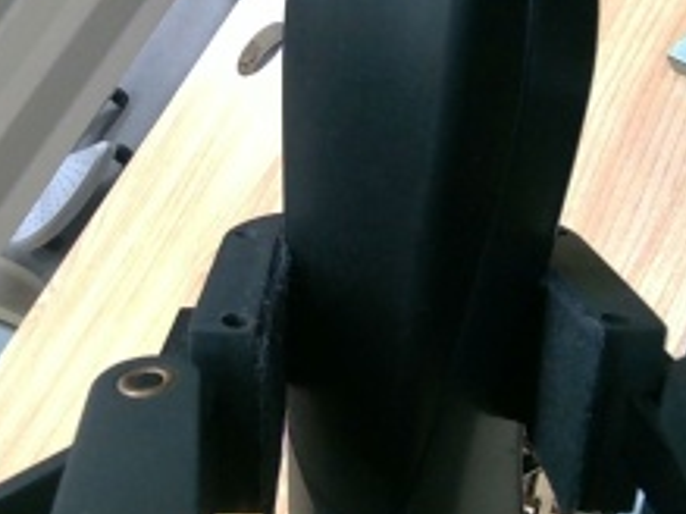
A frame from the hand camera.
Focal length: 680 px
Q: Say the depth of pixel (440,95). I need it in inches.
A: Roughly 2.5in
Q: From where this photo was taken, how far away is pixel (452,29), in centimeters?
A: Roughly 6.3cm
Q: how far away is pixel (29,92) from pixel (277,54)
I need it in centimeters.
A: Roughly 110.2cm
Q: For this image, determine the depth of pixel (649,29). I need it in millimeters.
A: Roughly 290mm
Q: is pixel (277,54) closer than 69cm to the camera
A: Yes
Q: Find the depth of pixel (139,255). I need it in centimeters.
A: Roughly 47.2cm
